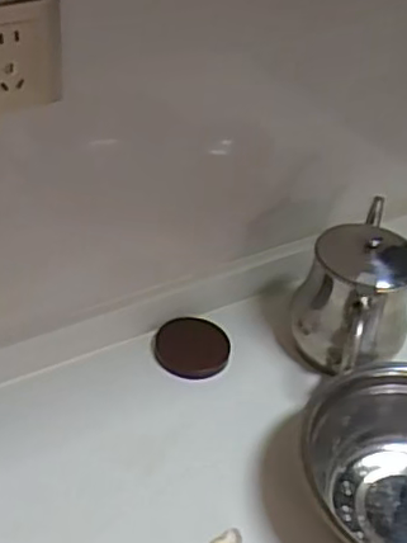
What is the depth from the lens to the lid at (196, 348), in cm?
79.6
